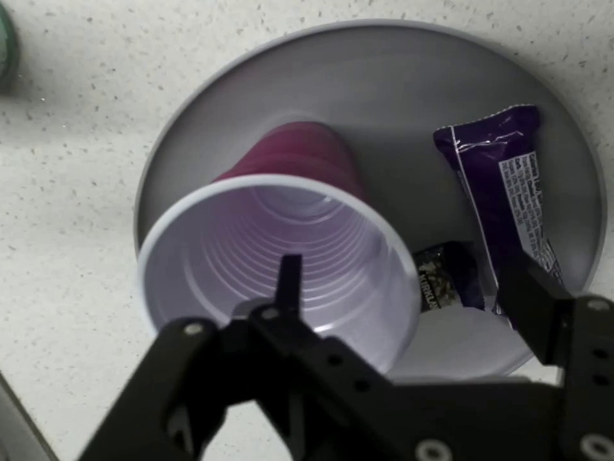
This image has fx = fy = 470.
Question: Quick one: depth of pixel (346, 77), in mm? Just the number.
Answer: 228

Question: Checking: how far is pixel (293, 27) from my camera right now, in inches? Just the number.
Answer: 8.7

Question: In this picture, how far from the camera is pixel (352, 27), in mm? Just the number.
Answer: 210

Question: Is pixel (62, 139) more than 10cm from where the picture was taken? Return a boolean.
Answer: true

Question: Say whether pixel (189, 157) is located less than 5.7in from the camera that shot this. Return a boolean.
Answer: false

